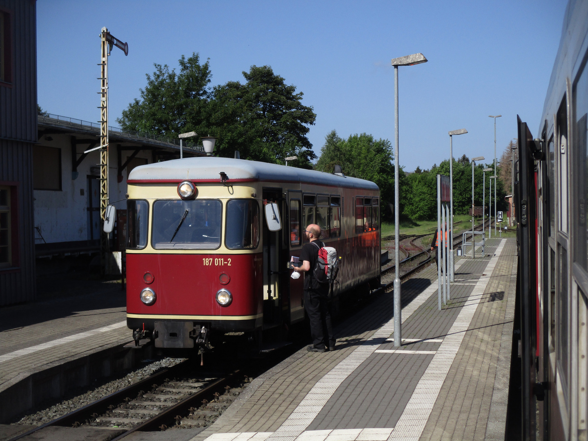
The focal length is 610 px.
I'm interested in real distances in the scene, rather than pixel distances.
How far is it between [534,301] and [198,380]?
599 centimetres

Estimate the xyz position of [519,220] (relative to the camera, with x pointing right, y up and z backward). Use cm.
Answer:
(157, 0, -425)

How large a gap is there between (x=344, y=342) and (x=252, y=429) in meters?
4.60

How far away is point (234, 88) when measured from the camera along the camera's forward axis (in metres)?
63.8

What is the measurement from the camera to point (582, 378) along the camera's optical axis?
240 cm

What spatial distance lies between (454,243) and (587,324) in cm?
3982

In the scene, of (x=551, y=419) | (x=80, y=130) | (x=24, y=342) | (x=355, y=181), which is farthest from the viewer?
(x=80, y=130)

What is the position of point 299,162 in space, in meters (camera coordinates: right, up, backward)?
(0.52, 5.92, -62.28)

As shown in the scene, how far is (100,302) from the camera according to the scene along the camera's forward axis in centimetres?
1577

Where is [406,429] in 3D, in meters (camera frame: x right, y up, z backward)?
(1.07, -2.00, -5.85)

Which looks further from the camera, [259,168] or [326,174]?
[326,174]

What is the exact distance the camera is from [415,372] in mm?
8242

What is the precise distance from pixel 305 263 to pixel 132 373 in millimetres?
3623

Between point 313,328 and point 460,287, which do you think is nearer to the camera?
point 313,328

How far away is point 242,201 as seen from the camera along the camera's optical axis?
873 cm

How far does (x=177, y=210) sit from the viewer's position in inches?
350

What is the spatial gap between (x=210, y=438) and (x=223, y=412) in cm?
79

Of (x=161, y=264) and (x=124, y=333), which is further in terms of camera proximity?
(x=124, y=333)

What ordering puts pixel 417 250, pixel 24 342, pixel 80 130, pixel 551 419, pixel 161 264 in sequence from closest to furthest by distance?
1. pixel 551 419
2. pixel 161 264
3. pixel 24 342
4. pixel 80 130
5. pixel 417 250

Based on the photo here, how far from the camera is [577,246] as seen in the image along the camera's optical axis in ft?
8.29

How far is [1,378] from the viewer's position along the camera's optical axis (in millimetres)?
7973

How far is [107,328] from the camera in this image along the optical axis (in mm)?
11812

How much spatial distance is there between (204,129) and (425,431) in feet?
148
